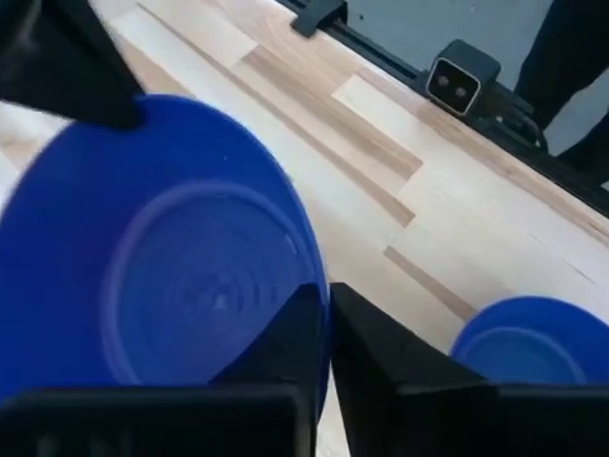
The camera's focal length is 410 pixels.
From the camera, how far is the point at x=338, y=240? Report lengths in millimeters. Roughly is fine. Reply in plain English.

I'd say 358 mm.

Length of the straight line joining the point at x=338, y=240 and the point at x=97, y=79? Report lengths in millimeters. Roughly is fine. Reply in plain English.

Somewhere around 258 mm.

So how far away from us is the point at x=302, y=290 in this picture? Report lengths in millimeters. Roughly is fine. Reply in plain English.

Depth: 101 mm.

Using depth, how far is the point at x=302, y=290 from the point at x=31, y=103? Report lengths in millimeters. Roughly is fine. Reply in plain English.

Around 93 mm, point to point.

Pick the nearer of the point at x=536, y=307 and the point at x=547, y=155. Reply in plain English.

The point at x=536, y=307, it seems.

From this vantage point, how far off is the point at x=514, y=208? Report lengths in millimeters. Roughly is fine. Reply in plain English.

I'd estimate 355 mm.

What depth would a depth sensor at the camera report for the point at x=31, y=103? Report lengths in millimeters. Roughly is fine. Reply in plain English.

The depth is 113 mm.

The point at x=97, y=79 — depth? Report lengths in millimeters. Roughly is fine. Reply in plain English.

Roughly 125 mm.

